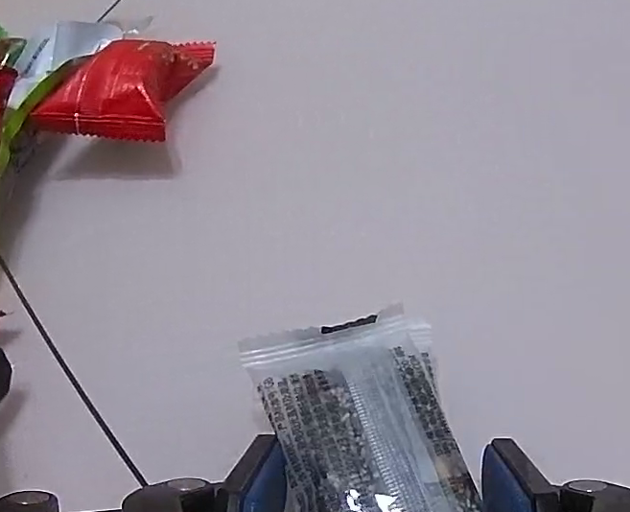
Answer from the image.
Measured from the camera, the surface at (265, 460) is 5.0 in away.
Looking at the surface at (336, 336) and the surface at (418, 8), the camera sits closer to the surface at (336, 336).
The depth at the surface at (370, 23) is 11.8 in.
Relative to the camera, the surface at (200, 11) is deeper than the surface at (544, 46) by 2.0 in.
